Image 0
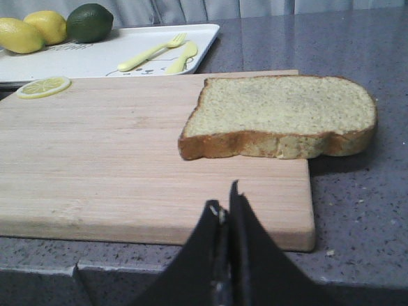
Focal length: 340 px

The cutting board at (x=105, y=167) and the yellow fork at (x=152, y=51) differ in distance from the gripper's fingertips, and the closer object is the cutting board.
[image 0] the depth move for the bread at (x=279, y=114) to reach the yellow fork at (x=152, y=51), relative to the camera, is farther
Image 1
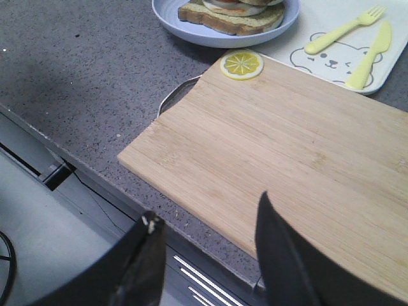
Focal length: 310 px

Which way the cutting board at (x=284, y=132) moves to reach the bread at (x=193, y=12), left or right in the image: left.
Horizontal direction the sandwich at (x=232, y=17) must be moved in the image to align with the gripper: left.
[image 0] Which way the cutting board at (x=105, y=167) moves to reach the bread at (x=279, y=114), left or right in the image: right.
